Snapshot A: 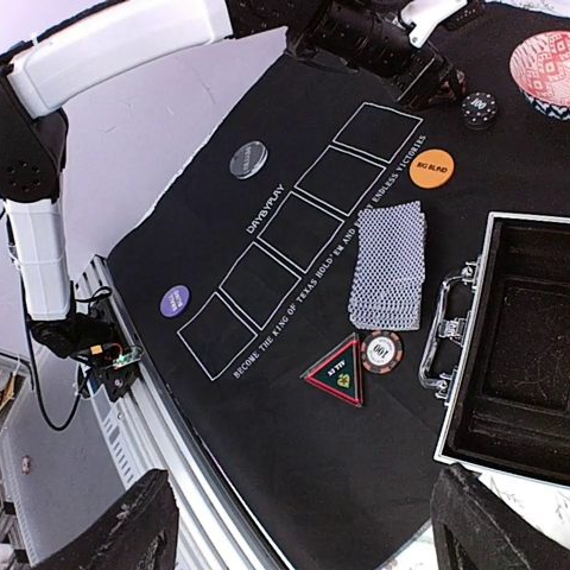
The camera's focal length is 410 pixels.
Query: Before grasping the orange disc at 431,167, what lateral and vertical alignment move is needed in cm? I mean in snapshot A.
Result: Translate 13.8 centimeters right and 2.8 centimeters up.
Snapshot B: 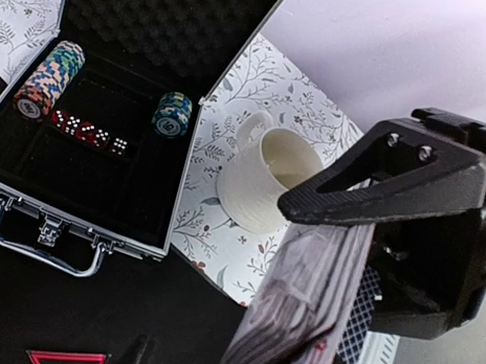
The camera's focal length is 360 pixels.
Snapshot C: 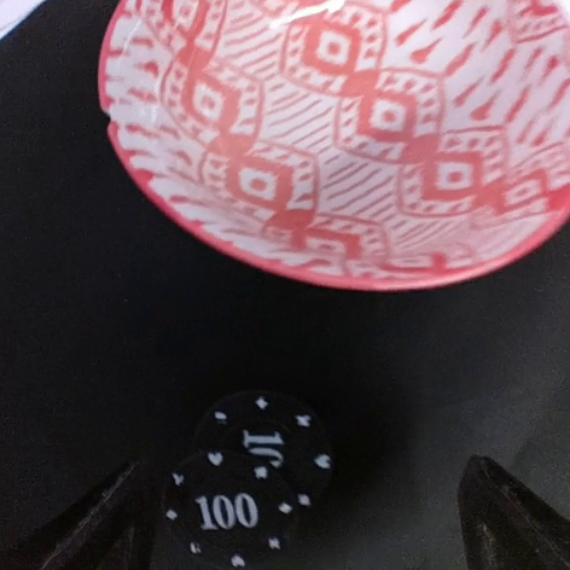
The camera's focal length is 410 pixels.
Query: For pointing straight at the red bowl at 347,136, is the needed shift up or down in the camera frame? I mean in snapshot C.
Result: I'd say up.
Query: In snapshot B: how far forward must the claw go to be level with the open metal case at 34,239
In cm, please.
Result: Something like 15.7 centimeters.
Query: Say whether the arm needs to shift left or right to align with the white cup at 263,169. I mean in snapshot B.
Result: My answer: right.
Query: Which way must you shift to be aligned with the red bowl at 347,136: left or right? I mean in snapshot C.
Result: I'm going with right.
